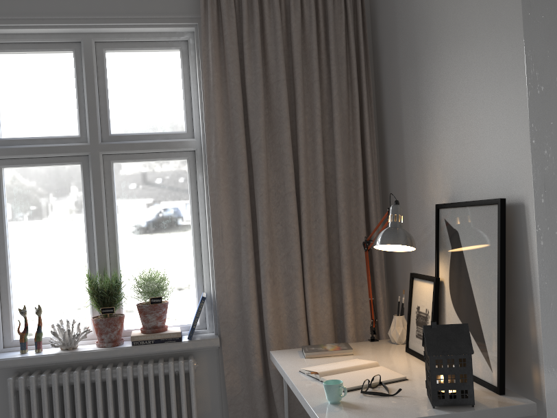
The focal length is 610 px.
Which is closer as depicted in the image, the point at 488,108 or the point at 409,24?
the point at 488,108

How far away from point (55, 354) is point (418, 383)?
1678mm

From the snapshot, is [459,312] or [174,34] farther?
[174,34]

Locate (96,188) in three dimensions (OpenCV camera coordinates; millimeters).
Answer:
(-891, -102, 2998)

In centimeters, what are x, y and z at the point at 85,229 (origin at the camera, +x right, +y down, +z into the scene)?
(-95, 10, 301)

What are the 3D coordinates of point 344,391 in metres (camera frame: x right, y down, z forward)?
(0.22, 0.61, 2.02)

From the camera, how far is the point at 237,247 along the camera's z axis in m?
2.93

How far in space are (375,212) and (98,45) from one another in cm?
160

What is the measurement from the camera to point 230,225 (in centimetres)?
294

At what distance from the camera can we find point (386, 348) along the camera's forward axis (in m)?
2.64

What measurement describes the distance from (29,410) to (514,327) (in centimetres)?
217

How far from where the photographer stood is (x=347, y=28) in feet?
10.1

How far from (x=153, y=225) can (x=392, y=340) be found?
131 centimetres

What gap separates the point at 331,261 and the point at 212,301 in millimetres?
626

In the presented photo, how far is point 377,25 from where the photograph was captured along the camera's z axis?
307 centimetres

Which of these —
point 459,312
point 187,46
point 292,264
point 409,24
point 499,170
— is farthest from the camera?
point 187,46

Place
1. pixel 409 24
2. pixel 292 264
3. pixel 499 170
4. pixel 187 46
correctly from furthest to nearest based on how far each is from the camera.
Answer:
pixel 187 46, pixel 292 264, pixel 409 24, pixel 499 170

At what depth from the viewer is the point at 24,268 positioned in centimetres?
298

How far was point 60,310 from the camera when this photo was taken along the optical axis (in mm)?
3001

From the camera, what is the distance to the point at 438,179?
246cm

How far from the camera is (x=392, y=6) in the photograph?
112 inches

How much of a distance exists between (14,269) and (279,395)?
1.42m

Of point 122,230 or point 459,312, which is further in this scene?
point 122,230
